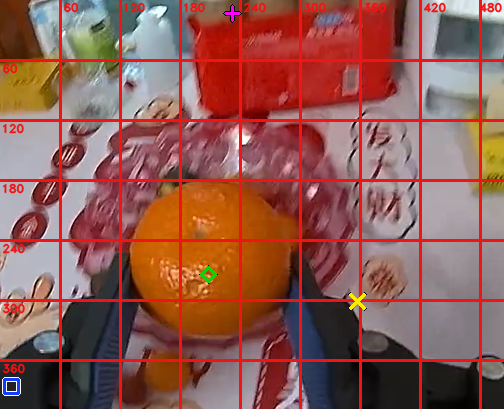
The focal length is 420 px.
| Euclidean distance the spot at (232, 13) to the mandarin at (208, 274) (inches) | 17.7 |
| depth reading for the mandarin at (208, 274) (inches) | 4.0 |
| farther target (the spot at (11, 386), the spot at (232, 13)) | spot at (232, 13) |
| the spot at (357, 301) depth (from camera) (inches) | 16.0 |
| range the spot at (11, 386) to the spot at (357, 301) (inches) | 15.1 |
